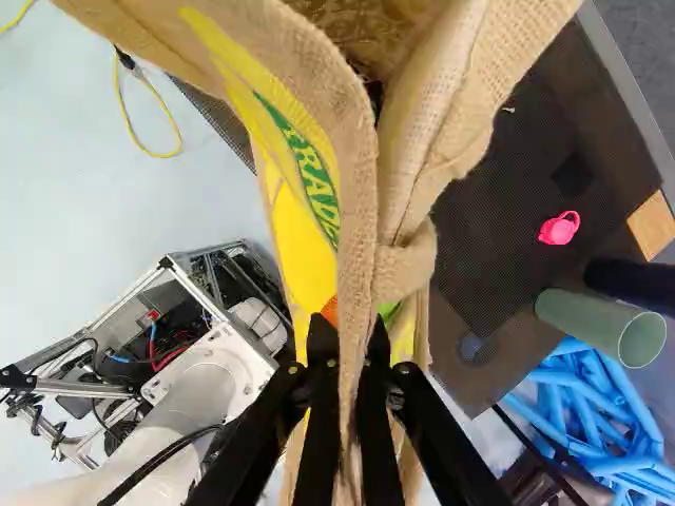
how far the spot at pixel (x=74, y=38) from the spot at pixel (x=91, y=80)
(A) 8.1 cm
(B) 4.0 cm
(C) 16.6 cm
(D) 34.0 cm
C
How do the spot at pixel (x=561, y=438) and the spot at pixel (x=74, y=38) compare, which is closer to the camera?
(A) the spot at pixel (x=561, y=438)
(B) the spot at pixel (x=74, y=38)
B
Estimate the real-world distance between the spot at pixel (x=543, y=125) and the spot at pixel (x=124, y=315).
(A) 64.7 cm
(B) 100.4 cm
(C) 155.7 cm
B
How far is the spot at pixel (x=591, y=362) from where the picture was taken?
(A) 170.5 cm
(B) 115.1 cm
B
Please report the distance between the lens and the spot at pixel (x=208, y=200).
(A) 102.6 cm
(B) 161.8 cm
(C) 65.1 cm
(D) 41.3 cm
A
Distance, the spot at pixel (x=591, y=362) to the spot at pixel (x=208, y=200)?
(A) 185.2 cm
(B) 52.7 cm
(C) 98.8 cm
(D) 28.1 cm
A
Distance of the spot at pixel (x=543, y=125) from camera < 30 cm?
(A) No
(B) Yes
A
